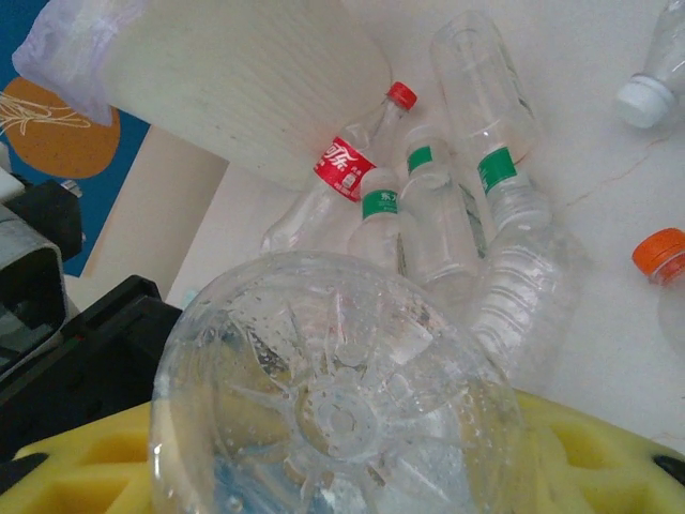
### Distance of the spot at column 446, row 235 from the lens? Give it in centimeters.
~32.7 centimeters

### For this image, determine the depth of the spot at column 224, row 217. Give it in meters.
~0.696 meters

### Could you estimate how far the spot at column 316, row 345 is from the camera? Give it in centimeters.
~9.2 centimeters

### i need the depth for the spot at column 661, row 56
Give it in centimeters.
~26.5 centimeters

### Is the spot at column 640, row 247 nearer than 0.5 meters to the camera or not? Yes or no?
yes

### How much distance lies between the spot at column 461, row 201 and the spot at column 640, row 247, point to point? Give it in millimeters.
~128 millimeters

